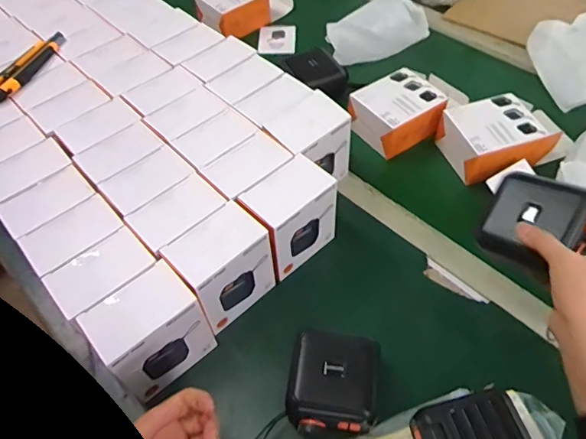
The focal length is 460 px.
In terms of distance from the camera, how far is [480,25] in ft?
2.974

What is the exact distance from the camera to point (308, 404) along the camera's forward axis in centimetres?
43.7

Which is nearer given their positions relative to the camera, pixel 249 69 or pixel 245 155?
pixel 245 155

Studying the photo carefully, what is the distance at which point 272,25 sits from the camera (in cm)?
95.4

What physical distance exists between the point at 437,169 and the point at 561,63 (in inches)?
11.97

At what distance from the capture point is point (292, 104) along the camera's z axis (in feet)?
1.963

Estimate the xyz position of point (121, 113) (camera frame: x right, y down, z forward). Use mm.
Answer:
(-229, -141, 615)

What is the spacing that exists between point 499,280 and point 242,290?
0.313 metres

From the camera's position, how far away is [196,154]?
0.561 m

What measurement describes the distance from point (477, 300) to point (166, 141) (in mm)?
424

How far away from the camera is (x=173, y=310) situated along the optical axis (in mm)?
433

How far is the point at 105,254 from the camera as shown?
47.7 centimetres

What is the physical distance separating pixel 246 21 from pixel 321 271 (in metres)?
0.584

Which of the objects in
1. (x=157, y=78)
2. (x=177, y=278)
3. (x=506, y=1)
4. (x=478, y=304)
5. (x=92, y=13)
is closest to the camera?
(x=177, y=278)

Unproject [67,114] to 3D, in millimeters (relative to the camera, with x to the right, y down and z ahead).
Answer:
(-302, -141, 620)

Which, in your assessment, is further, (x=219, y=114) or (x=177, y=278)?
(x=219, y=114)

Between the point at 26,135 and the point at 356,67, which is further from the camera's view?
the point at 356,67

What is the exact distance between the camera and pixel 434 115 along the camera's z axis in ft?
2.240

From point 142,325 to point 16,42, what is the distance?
1.817ft

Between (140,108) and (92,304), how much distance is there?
292mm

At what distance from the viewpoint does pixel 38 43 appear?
0.700m

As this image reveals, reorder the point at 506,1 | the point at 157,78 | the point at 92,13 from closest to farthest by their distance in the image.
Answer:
the point at 157,78 < the point at 92,13 < the point at 506,1

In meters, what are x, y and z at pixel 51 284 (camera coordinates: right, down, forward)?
(-0.240, 0.065, 0.459)
